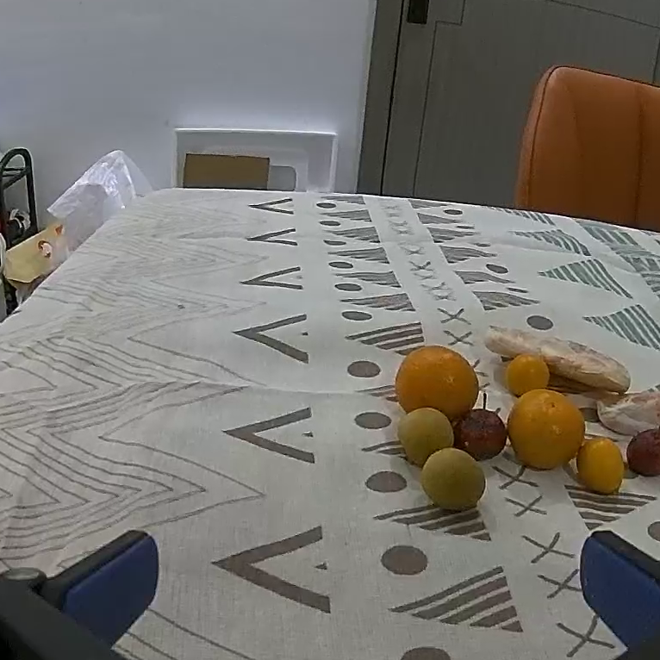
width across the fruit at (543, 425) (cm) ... 3.7
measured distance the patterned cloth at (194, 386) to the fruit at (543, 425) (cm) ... 17.6
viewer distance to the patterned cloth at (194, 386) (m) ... 0.325
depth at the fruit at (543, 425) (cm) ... 29.1
